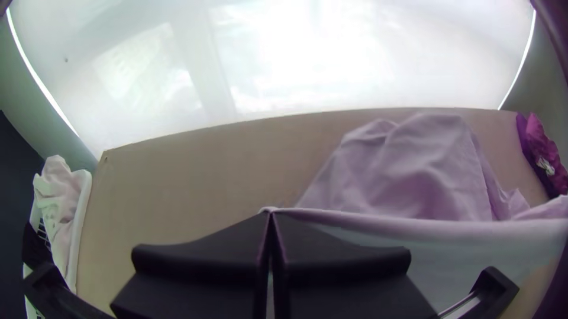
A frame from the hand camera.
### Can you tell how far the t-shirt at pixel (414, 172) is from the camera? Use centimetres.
17 cm

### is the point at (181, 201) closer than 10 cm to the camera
No

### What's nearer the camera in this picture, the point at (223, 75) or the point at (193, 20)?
The point at (193, 20)

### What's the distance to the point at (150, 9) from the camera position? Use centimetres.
28 cm

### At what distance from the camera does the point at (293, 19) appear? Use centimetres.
35 cm

